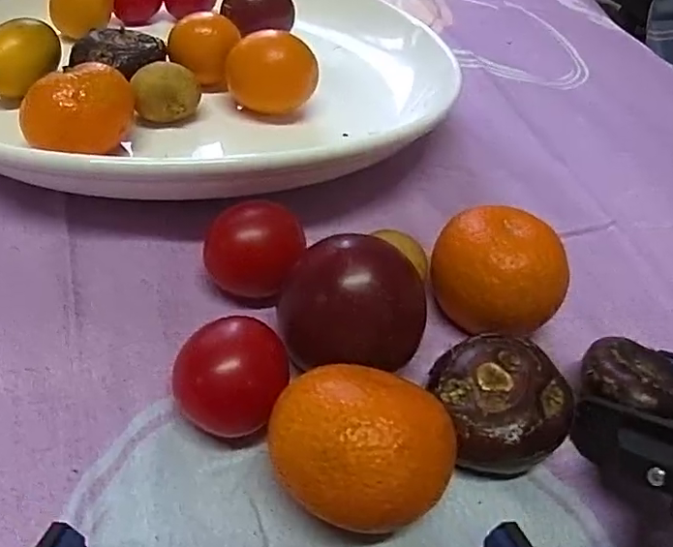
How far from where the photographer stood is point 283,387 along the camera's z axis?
0.473 ft

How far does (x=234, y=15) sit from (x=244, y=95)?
81 mm

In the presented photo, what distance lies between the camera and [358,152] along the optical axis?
7.70 inches

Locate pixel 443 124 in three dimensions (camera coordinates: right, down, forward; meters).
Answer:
(0.054, -0.077, 0.295)

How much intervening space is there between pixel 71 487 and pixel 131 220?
101mm

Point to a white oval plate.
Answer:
(389,114)

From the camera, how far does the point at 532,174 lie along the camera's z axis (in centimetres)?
27.9

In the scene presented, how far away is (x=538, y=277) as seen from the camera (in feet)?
0.585

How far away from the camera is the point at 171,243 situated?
0.646 feet

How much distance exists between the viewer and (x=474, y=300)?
0.181 meters

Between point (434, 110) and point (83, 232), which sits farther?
point (434, 110)

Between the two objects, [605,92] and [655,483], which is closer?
[655,483]

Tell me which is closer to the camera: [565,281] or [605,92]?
[565,281]

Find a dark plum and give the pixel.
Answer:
(352, 303)

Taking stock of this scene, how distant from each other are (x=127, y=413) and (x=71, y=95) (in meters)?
0.119

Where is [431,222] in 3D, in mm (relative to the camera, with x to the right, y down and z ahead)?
(38, -21, 235)

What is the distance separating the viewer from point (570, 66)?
15.37 inches

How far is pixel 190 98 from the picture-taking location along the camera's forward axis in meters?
0.234

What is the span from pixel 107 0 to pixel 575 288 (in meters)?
0.277
